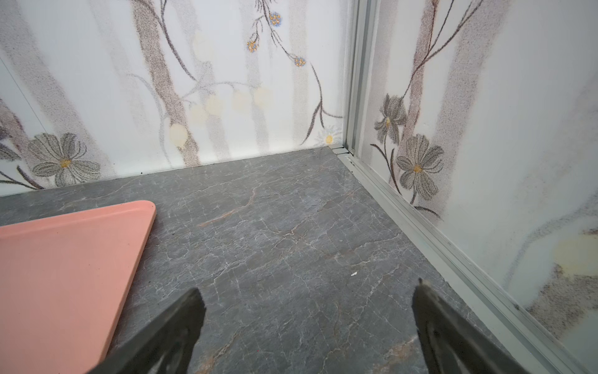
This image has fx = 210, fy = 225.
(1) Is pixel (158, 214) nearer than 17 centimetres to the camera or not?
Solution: No
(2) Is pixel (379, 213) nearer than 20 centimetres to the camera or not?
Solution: No
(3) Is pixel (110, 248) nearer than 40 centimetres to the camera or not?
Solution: Yes
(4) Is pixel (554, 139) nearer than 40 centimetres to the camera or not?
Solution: Yes
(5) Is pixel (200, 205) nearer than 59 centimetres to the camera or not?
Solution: Yes
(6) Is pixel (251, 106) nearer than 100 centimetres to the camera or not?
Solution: Yes
